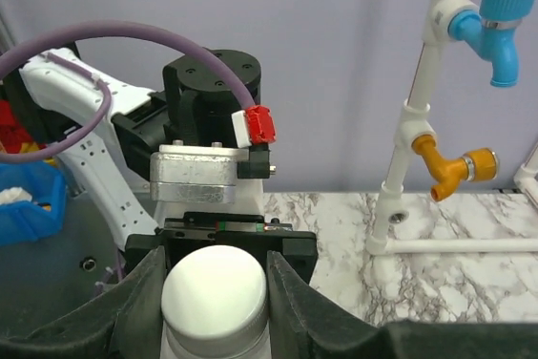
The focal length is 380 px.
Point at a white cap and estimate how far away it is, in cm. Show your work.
Position in the image: (215, 289)
Endpoints: (212, 246), (216, 358)
Size in pixels = √((216 - 212)² + (358 - 246)²) = 112 px
Actual size ≈ 3.9 cm
Distance = focal length × actual size / size in pixels = 380 × 3.9 / 112 = 13.2 cm
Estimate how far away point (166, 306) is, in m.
0.12
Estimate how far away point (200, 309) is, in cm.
12.3
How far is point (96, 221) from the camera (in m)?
0.83
